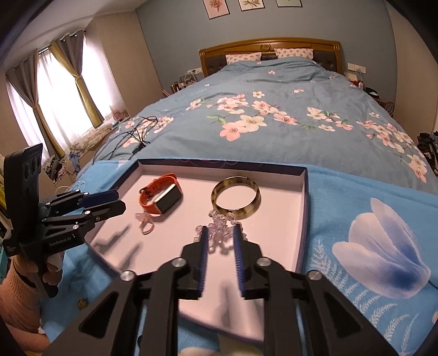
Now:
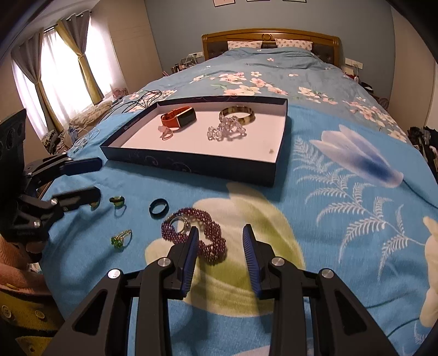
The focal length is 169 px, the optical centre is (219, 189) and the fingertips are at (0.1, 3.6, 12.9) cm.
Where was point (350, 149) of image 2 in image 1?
[382, 249]
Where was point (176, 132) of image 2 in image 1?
[158, 221]
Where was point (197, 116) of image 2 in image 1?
[184, 193]
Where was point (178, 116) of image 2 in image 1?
[156, 202]
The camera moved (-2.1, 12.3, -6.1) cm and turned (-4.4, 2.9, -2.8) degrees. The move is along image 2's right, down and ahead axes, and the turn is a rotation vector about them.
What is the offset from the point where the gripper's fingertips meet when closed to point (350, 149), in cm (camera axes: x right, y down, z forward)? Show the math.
In image 1: (382, 249)
Lens distortion: too large to triangulate
Depth by eye ≈ 18.5 cm
Right of the camera ≈ 19.1 cm
Down from the camera ≈ -5.9 cm
From the fingertips = (right, down, depth) - fingertips = (19.1, -5.9, 18.5) - (0.1, 3.6, 12.9) = (19.0, -9.5, 5.6) cm
If I closed now, would that point be between the fingertips? no
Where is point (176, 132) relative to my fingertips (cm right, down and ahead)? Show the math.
In image 1: (158, 221)
Lens distortion: too large to triangulate
Depth by eye ≈ 27.6 cm
Right of the camera ≈ -7.6 cm
Down from the camera ≈ -10.1 cm
From the fingertips = (right, down, depth) - fingertips = (-7.6, -10.1, 27.6) - (0.1, 3.6, 12.9) = (-7.7, -13.7, 14.7) cm
If I closed now, would that point be between the fingertips? no
